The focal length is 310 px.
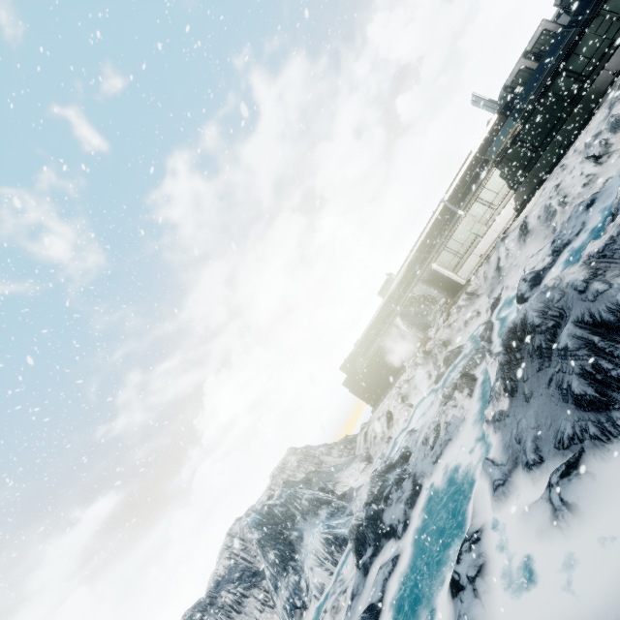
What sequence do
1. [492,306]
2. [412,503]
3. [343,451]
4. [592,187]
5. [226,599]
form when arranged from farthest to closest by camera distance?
[343,451] → [226,599] → [492,306] → [592,187] → [412,503]

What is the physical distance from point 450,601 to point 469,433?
207 inches

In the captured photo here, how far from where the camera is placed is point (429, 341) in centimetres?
2298

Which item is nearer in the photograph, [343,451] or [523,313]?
[523,313]

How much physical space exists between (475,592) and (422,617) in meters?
2.49

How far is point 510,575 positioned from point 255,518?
2103 centimetres

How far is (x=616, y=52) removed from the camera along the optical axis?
51.5 feet

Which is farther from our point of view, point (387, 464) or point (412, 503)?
point (387, 464)

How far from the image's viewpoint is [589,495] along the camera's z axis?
211 inches

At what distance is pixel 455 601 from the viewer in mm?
6605

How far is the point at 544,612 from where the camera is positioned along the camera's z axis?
5020 mm

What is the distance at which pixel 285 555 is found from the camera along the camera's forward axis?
19.2 m

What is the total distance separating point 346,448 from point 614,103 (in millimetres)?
26918

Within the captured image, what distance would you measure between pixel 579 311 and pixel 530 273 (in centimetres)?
781

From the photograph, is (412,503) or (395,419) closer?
(412,503)

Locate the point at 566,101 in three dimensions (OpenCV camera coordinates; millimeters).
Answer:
(14090, -11480, 17047)

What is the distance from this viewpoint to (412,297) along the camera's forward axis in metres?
32.2

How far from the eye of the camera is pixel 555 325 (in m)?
7.19

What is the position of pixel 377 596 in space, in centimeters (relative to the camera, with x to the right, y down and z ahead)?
(211, 899, 973)

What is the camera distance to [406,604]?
348 inches

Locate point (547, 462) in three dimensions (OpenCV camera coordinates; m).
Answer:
(5.03, 3.22, 6.55)

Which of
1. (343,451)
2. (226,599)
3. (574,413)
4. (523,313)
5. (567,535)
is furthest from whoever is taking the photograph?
(343,451)

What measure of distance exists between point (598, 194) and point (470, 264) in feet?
30.8
